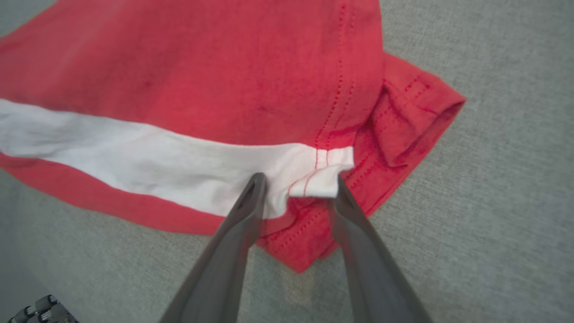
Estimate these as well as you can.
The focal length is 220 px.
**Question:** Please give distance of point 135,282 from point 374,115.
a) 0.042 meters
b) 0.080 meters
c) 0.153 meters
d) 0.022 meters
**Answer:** c)

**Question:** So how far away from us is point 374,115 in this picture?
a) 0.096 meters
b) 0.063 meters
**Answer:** a)

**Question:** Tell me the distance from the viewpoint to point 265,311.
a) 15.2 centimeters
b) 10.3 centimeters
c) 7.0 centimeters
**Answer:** b)

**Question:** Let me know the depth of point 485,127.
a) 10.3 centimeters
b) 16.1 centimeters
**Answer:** a)

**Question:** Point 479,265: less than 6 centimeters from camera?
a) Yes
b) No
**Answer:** b)

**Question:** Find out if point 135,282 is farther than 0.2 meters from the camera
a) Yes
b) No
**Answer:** b)

